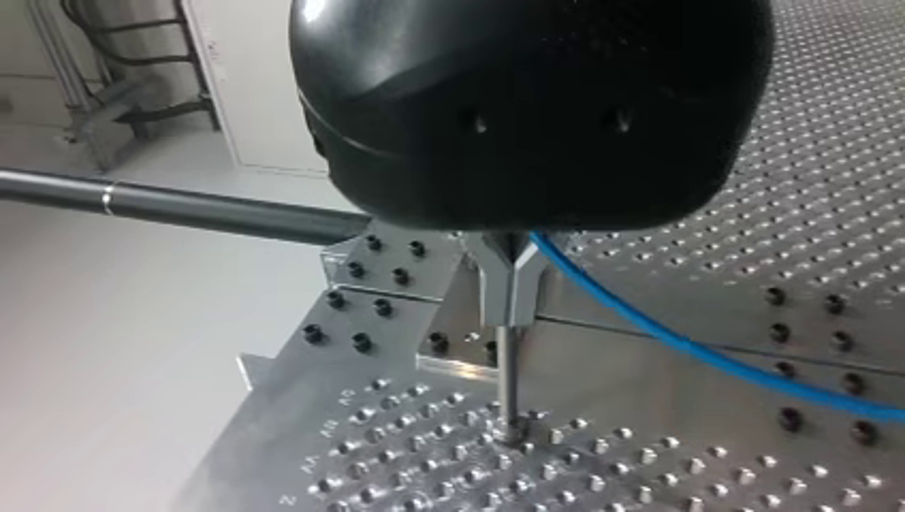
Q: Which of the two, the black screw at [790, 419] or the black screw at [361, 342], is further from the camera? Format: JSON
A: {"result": "black screw at [361, 342]"}
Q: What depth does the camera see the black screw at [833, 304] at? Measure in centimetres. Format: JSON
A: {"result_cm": 35.2}
